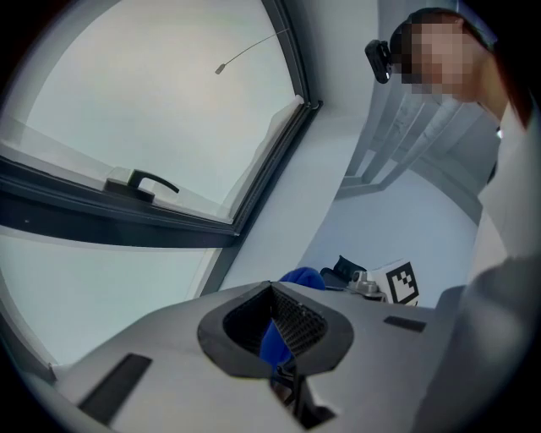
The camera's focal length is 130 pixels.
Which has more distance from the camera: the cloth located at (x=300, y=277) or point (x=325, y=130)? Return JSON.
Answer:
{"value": "point (x=325, y=130)"}
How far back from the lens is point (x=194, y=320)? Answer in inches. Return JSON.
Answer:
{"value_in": 2.0}
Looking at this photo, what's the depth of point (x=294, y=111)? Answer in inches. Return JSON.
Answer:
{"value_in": 21.3}
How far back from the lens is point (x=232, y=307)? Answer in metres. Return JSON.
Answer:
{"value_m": 0.065}
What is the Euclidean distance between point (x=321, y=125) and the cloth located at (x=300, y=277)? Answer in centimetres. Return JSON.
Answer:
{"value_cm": 72.4}
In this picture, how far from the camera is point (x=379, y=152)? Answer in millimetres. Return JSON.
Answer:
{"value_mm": 855}
